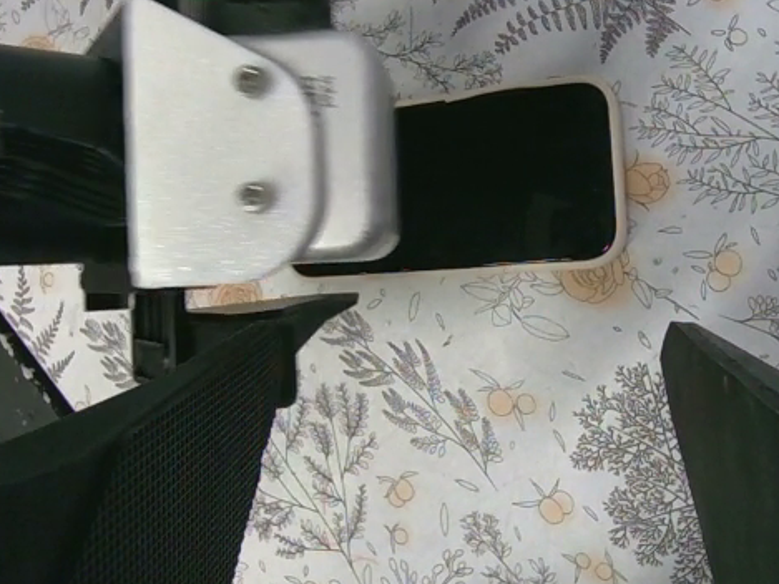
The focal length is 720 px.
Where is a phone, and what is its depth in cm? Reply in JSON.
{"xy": [512, 194], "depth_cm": 28.8}
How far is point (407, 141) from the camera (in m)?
0.304
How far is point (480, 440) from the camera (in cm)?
30.2
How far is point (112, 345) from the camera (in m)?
0.372
